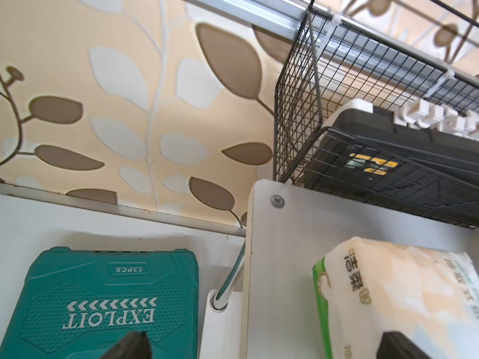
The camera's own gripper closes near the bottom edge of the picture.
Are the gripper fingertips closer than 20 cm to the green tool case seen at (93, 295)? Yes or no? no
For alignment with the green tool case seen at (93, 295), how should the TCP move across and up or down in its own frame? left by 25.9 cm, down by 19.0 cm
